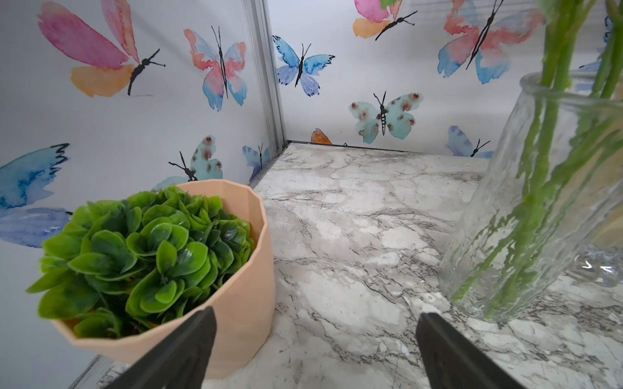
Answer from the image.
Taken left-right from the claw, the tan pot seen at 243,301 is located 48 millimetres to the left.
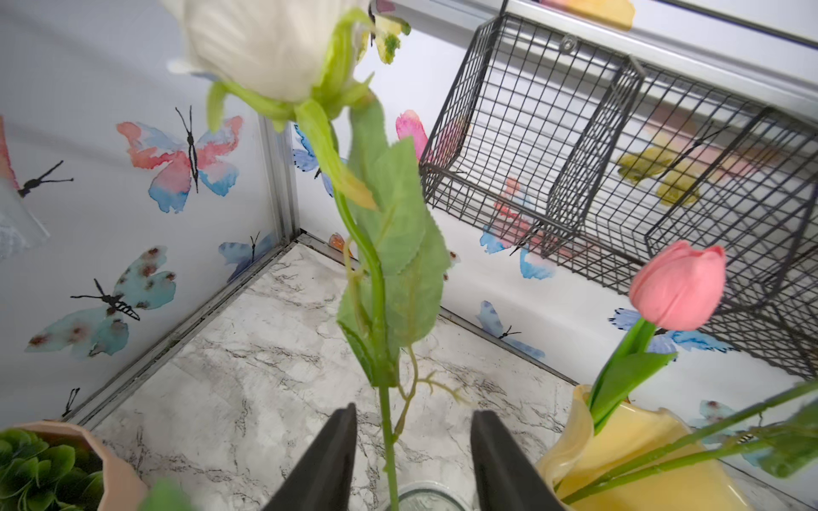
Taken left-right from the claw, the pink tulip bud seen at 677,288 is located 128 millimetres to the right.
